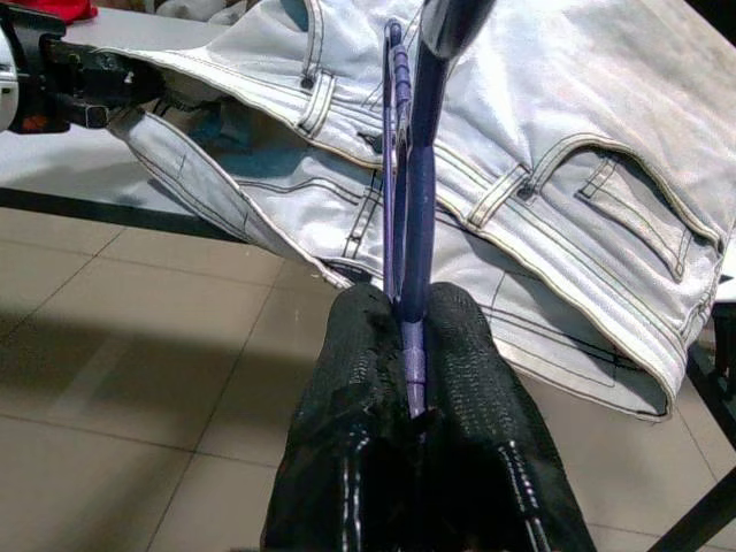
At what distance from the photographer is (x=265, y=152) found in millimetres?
314

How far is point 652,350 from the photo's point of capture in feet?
0.848

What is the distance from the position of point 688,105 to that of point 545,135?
0.113 m

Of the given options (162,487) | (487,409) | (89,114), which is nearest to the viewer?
(487,409)

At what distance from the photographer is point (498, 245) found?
27.0 centimetres

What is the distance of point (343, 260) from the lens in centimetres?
27.7

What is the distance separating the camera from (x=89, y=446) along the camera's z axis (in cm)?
86.5

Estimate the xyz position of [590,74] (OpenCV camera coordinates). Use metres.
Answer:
(0.135, -0.123, 0.282)

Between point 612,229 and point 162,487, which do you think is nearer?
point 612,229

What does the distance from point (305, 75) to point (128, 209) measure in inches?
5.58

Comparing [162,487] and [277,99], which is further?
[162,487]

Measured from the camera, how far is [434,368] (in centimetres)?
7.1

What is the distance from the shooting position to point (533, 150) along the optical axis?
0.922ft

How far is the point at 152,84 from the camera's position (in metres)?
0.288

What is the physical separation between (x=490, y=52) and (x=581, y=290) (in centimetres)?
15.3

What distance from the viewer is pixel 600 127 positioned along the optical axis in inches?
10.80

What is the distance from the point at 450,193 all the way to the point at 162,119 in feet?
0.601

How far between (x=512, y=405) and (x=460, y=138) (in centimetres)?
25.6

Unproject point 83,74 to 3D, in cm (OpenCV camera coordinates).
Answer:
(-15.2, -10.7, 24.5)

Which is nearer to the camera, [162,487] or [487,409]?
[487,409]

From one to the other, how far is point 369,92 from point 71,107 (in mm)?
169

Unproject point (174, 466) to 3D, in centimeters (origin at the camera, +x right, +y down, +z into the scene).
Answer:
(-36.3, 35.5, 86.0)

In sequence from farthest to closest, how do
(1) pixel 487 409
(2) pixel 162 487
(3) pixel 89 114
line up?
(2) pixel 162 487 > (3) pixel 89 114 > (1) pixel 487 409
